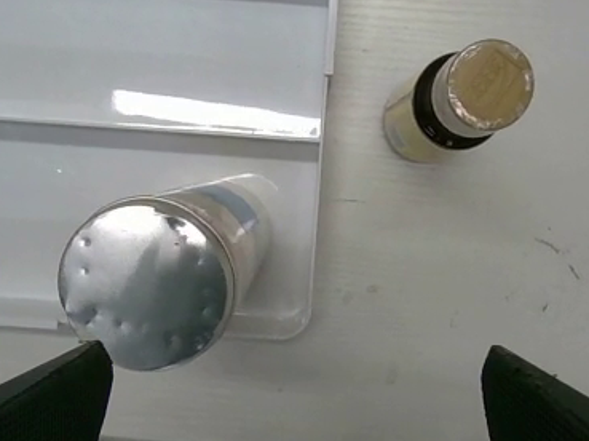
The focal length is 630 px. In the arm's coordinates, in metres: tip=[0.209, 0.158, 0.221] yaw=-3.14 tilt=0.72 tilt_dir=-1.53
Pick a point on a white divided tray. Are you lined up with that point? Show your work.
White divided tray: pixel (31, 61)
Spot straight below the gripper: (325, 259)
Gap right in the picture ≈ -0.160 m
Gap up in the picture ≈ 0.106 m
Picture right, in the arm's axes = (cos(yaw), sin(yaw)) = (cos(-3.14), sin(-3.14)) = (-1.000, -0.002)
Picture up, in the arm's axes = (-sin(yaw), cos(yaw)) = (0.002, -1.000)
Move = gap right * picture right + gap up * picture up = -0.160 * (-1.000, -0.002) + 0.106 * (0.002, -1.000) = (0.160, -0.106) m
Target = tip + move = (0.209, 0.158) + (0.160, -0.106) = (0.369, 0.052) m
Distance to move = sqrt(0.160^2 + (-0.106)^2) = 0.192 m
Lined up (within 0.02 m)? 0.192 >= 0.02, so no
